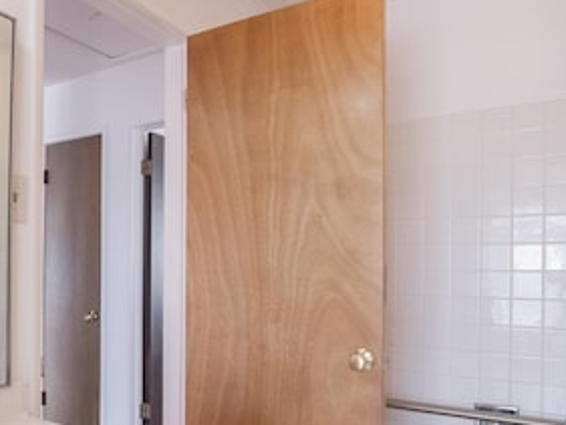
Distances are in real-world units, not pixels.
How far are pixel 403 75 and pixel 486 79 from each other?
0.33 meters

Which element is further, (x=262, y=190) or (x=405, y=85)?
(x=405, y=85)

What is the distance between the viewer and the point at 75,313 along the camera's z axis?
289cm

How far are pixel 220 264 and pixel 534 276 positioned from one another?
1260mm

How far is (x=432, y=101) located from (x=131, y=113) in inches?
60.2

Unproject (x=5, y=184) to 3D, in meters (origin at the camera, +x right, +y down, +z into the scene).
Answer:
(-0.74, -0.07, 1.24)

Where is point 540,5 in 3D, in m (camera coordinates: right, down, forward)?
(0.98, -0.80, 2.39)

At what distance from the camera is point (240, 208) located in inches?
73.8

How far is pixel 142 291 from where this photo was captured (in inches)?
107

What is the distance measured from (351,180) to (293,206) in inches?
8.3

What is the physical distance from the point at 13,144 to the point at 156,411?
1.95 meters

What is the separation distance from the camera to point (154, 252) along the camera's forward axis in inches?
112

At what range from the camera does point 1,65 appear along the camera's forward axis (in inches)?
50.0

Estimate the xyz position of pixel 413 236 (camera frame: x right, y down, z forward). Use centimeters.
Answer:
(55, 13, 244)

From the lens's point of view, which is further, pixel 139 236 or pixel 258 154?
pixel 139 236

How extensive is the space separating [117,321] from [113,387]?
395 millimetres

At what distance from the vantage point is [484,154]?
7.81 ft

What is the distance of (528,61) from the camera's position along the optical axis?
237 centimetres

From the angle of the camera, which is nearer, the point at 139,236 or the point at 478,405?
the point at 478,405

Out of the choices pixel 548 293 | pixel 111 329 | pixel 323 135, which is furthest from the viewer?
pixel 111 329

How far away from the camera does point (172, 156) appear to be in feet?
6.92

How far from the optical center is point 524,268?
2.25 meters

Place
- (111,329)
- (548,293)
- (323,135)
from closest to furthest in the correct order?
1. (323,135)
2. (548,293)
3. (111,329)
